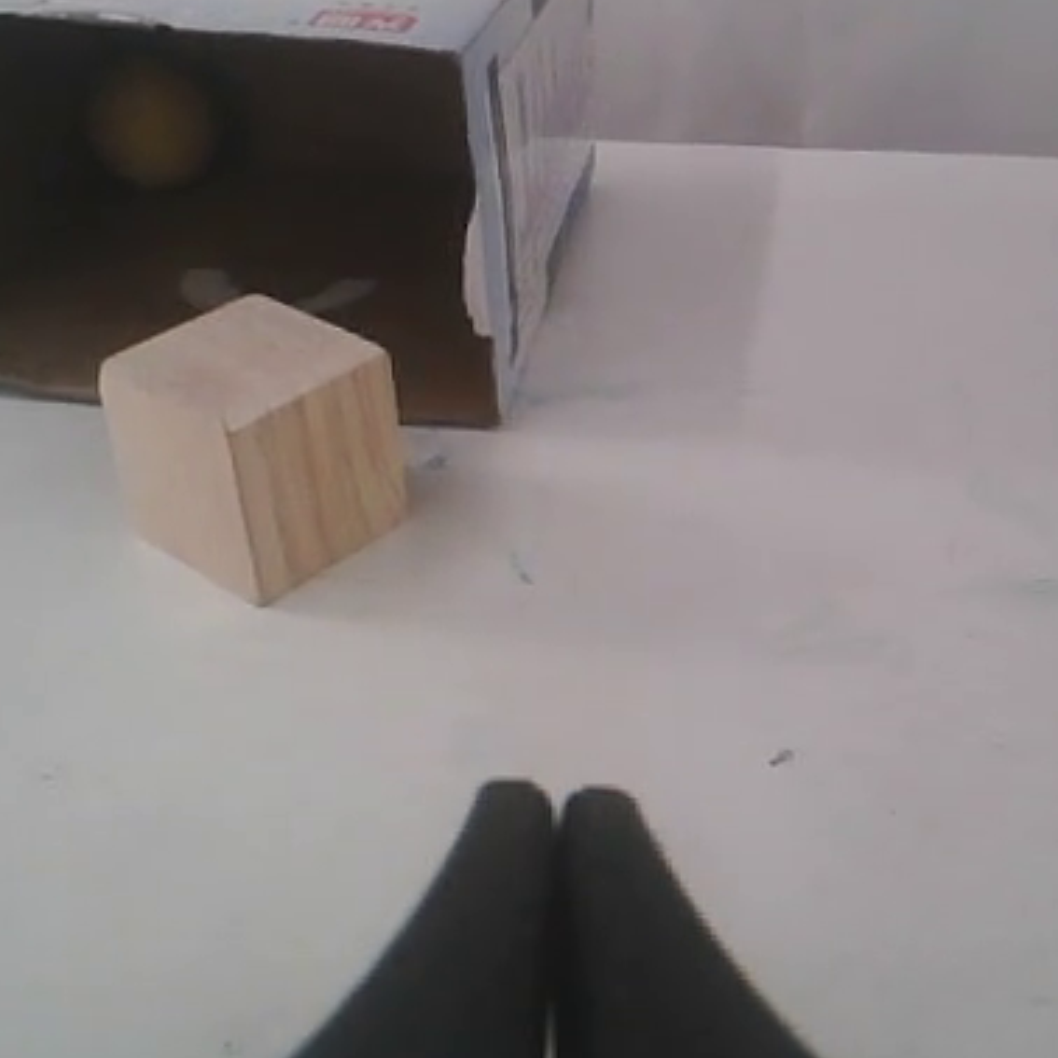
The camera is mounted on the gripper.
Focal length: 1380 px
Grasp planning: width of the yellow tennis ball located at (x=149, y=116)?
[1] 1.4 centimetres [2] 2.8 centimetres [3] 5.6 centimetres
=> 3
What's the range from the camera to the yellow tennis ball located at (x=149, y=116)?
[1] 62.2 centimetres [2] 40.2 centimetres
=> 1
